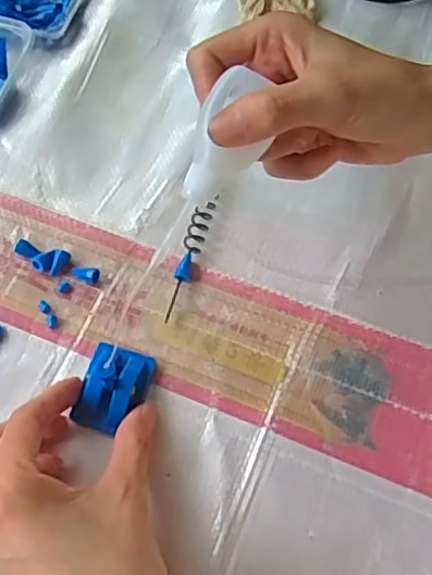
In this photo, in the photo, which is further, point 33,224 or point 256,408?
point 33,224

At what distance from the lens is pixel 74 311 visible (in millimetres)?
374

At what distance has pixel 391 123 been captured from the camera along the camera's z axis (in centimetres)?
30.5

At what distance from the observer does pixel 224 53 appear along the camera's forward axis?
1.003 ft

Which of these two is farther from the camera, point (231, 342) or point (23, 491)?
point (231, 342)

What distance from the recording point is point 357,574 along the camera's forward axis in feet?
1.06

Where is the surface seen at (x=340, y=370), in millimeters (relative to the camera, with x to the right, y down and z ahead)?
(67, 43, 363)

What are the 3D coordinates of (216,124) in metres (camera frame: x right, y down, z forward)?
(0.000, -0.073, 0.281)

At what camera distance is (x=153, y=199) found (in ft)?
1.33

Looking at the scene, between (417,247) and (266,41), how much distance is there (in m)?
0.17

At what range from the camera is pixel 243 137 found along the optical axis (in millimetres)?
280

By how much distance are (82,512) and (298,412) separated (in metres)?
0.13

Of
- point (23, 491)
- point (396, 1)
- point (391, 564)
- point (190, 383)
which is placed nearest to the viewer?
point (23, 491)

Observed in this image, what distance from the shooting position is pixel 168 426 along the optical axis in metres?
0.35

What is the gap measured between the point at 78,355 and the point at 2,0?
28.5 cm

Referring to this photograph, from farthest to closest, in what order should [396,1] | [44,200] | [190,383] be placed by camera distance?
1. [396,1]
2. [44,200]
3. [190,383]

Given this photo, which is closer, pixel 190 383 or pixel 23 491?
pixel 23 491

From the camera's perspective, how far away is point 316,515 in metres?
0.33

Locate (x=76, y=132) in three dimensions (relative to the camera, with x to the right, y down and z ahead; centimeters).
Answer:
(-9.4, -10.6, 42.6)

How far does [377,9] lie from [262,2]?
9.4 cm

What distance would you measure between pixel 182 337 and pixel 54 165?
0.475ft

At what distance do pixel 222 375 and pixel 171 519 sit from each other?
0.247 ft

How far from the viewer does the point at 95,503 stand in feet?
0.94
